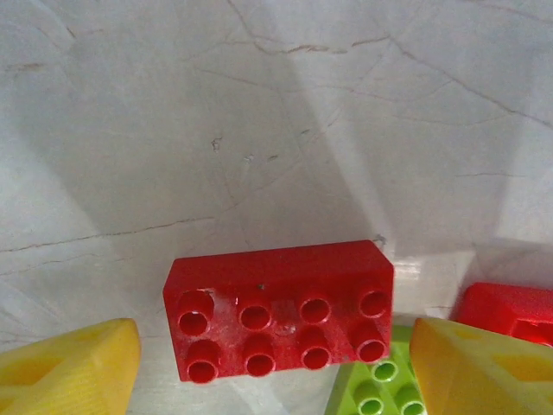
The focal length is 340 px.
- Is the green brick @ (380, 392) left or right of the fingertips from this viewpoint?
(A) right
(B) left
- (A) right
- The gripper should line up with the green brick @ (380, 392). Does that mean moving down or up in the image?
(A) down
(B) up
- (A) down
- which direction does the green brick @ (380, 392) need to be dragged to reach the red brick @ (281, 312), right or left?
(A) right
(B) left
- (B) left
